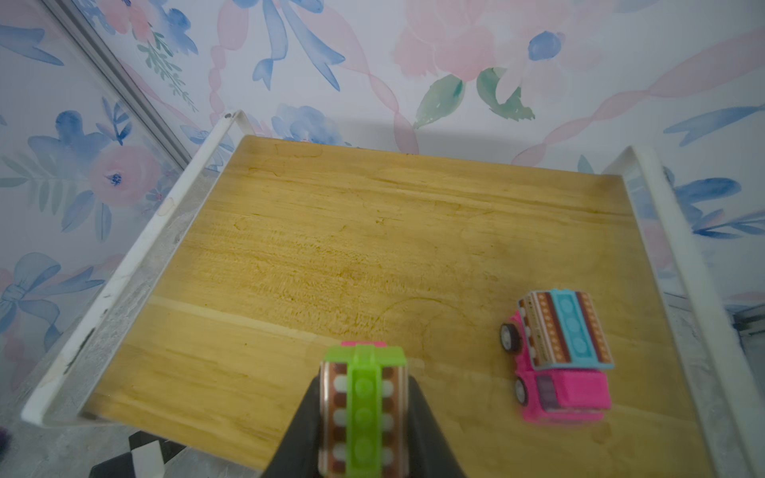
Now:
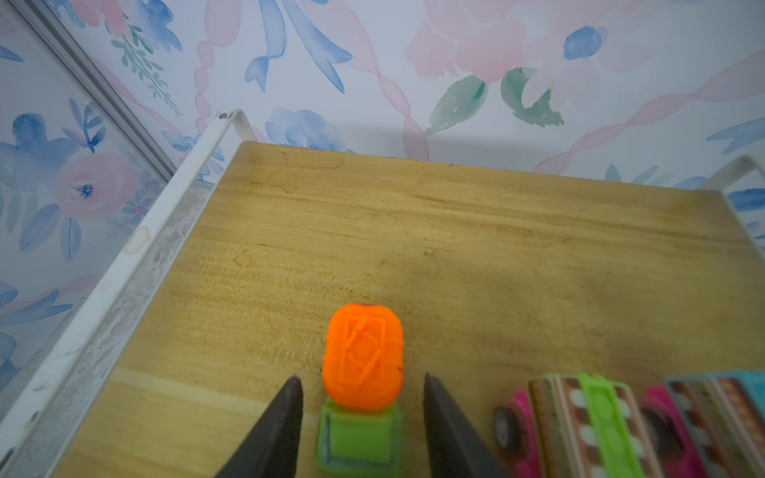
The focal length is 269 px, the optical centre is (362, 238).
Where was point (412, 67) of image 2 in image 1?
[397, 68]
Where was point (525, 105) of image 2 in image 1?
[499, 101]
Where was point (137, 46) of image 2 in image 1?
[160, 50]
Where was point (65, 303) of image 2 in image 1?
[99, 279]
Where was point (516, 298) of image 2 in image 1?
[440, 254]
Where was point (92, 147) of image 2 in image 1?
[121, 140]
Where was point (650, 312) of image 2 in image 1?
[538, 264]
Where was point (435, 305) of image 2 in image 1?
[378, 258]
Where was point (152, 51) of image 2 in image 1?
[172, 55]
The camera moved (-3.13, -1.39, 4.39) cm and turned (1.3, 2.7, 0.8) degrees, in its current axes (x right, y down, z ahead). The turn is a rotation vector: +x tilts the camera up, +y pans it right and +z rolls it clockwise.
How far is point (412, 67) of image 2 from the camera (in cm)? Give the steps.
Same point in image 1: (397, 68)
Lens distortion: small, but non-square pixels can throw off triangulation
Estimated depth ≈ 31.5 cm
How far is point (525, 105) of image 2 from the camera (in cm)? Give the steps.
Same point in image 1: (499, 101)
Lens distortion: small, but non-square pixels can throw off triangulation
Estimated depth ≈ 30.8 cm
